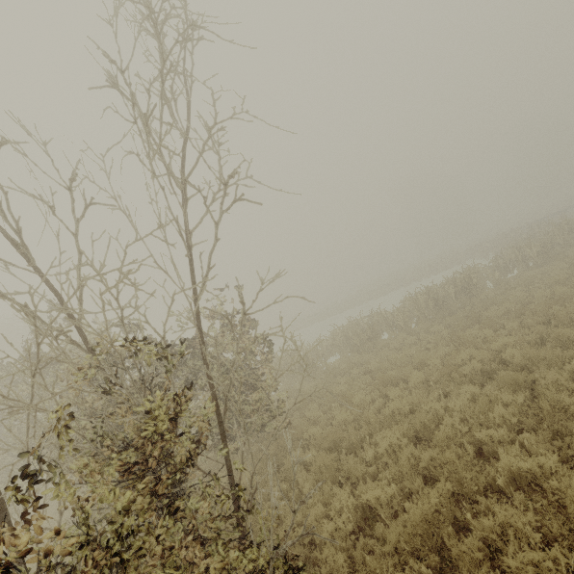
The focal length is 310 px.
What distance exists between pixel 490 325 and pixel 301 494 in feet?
28.1

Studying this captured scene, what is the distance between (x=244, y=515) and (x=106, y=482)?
2.15 m

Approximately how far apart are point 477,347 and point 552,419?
5.04m

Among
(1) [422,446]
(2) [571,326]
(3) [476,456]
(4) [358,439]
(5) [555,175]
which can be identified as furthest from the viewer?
(5) [555,175]

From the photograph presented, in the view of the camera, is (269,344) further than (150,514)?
Yes

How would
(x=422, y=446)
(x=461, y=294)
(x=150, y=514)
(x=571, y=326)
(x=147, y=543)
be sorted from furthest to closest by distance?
(x=461, y=294), (x=571, y=326), (x=422, y=446), (x=150, y=514), (x=147, y=543)

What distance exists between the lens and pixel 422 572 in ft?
12.7

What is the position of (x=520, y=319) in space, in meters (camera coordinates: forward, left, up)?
(10.59, -8.16, -1.15)

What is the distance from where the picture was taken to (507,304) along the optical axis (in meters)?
11.9

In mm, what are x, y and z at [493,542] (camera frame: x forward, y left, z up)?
(3983, -2767, -3427)

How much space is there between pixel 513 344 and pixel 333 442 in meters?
6.06

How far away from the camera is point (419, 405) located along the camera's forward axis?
795cm

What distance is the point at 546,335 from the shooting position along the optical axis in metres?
8.74

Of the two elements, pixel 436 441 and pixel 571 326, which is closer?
pixel 436 441

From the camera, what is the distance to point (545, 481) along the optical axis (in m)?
4.39

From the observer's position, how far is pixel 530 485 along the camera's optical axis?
465cm

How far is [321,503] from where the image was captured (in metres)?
6.04

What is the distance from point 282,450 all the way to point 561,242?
2024 cm

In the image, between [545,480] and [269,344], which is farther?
[269,344]

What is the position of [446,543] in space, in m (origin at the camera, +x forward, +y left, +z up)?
(4.14, -2.22, -3.57)

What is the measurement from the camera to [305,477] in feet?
22.8
